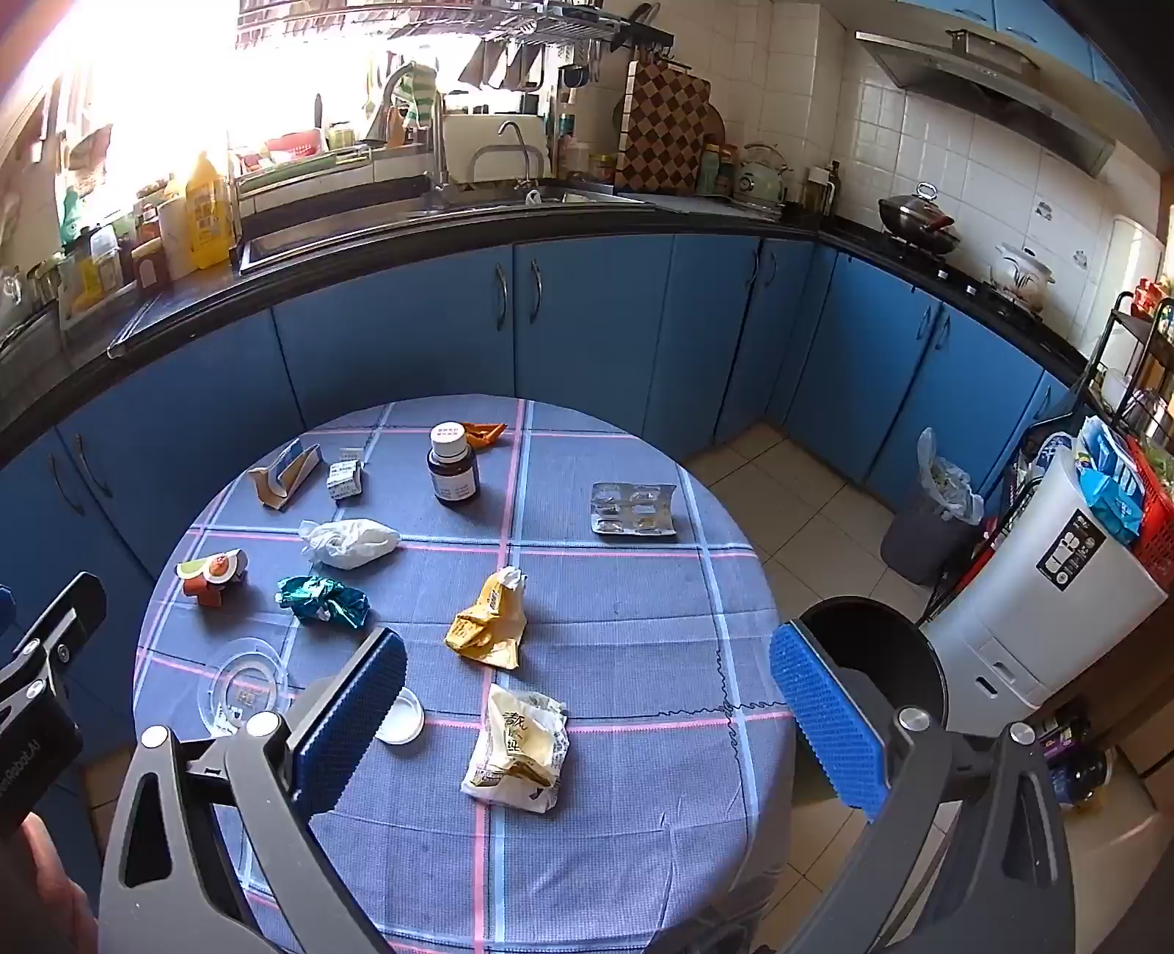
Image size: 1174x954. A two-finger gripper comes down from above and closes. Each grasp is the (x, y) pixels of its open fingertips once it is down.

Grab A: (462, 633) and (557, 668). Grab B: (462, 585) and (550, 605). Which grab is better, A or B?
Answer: B

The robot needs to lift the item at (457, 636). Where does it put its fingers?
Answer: [[468, 582], [542, 619]]

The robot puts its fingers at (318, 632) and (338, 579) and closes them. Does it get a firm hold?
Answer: Yes

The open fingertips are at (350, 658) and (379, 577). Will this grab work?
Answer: Yes

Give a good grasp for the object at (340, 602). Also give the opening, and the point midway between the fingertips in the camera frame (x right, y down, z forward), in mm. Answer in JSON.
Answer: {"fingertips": [[300, 634], [321, 574]], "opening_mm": 58, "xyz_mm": [-218, 82, 303]}

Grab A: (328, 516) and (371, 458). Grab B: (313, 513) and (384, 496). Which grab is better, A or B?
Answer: A

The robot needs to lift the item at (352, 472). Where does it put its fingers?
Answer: [[323, 489], [371, 479]]

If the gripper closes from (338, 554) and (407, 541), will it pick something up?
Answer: No

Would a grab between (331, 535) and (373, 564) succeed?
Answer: No

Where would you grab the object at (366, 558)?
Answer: [[367, 578], [376, 520]]

